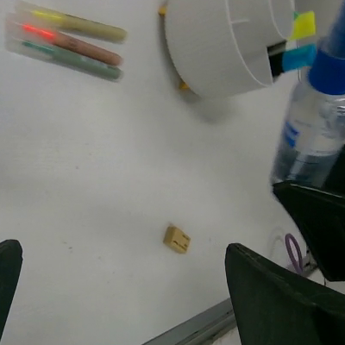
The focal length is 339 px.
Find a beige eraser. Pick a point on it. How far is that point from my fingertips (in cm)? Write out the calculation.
Where the fingertips would meet: at (120, 248), depth ~ 14.9 cm
Beige eraser: at (177, 238), depth ~ 39.4 cm
Ahead = object depth - fingertip depth = 39.4 - 14.9 = 24.5 cm
Right of the fingertips ~ 5.6 cm
Down from the fingertips ~ 1.7 cm
Straight-line distance = sqrt(ahead**2 + right**2 + down**2) = sqrt(24.5**2 + 5.6**2 + 1.7**2) = 25.2 cm
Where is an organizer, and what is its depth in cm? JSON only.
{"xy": [215, 49], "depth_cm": 34.4}
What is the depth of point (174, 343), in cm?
41.0
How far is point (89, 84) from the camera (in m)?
0.318
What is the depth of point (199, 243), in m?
0.446
